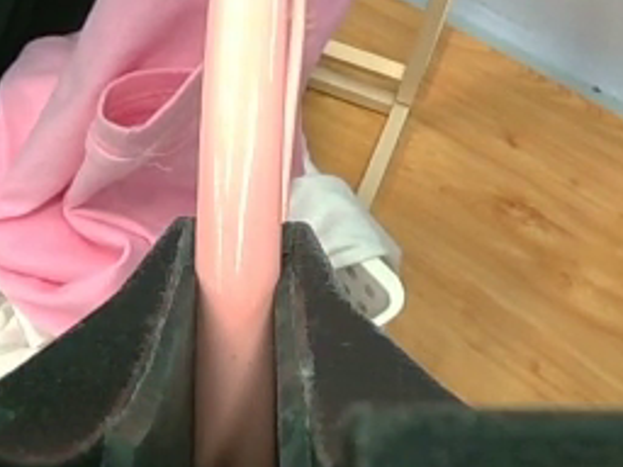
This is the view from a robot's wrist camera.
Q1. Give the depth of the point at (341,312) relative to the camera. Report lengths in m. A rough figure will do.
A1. 0.11

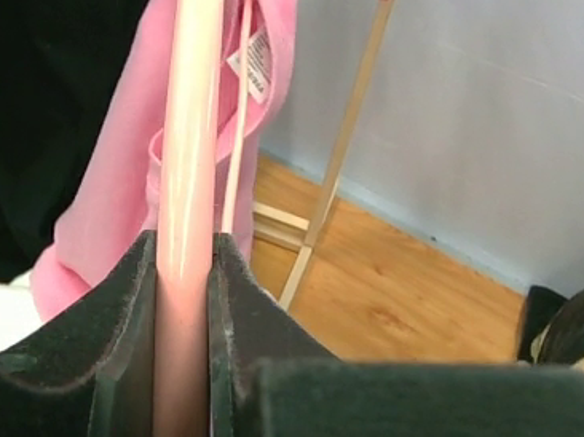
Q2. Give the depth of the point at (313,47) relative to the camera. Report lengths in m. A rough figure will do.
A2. 0.80

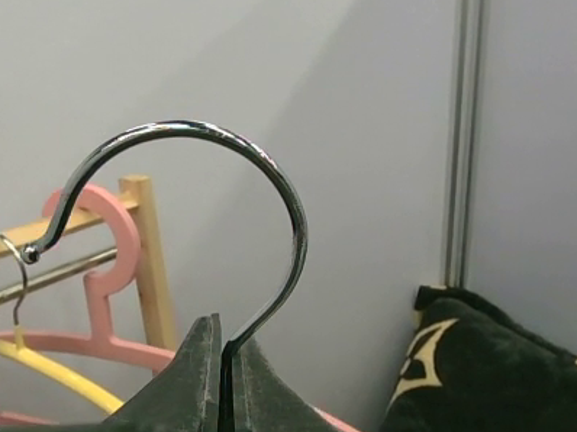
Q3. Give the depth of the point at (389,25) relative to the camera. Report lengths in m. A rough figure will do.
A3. 0.73

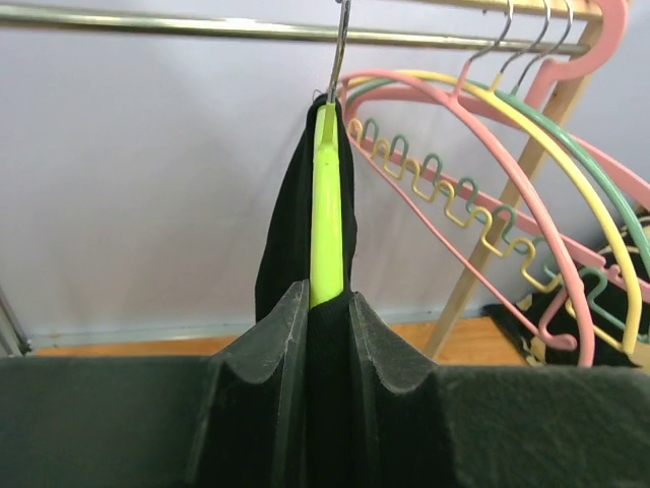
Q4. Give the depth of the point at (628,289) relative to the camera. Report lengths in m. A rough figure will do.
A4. 0.31

